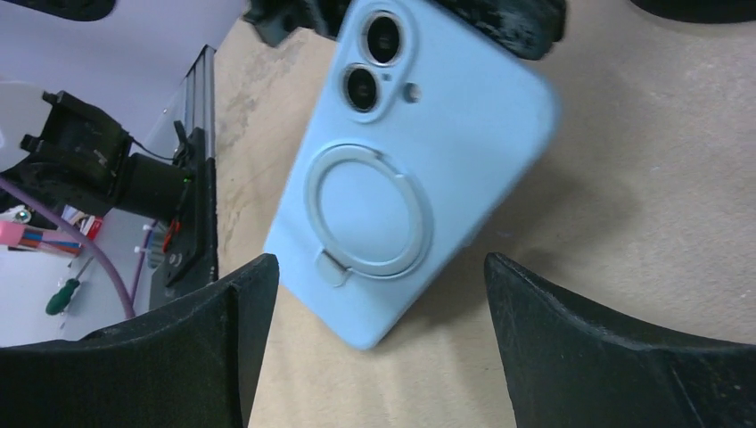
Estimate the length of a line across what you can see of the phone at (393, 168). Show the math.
Actual span ~ 7.4 cm
Endpoints: (317, 106), (475, 235)
Span in pixels = sqrt((475 - 317)**2 + (235 - 106)**2) = 204 px
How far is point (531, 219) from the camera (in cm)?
16.1
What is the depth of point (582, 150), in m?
0.15
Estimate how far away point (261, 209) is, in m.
0.33
